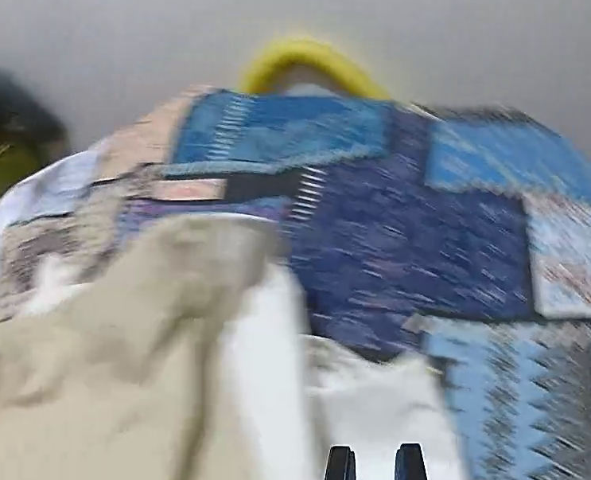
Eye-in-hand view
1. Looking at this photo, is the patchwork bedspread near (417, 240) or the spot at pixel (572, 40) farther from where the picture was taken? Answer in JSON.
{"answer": "spot at pixel (572, 40)"}
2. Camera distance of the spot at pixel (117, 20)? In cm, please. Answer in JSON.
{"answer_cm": 132.3}
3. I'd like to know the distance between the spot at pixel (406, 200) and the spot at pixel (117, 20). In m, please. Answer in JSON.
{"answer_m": 1.307}
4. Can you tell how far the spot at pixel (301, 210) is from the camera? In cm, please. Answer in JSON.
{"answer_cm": 45.5}
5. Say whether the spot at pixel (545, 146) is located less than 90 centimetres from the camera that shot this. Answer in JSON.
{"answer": true}
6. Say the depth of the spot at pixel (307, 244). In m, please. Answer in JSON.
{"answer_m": 0.379}
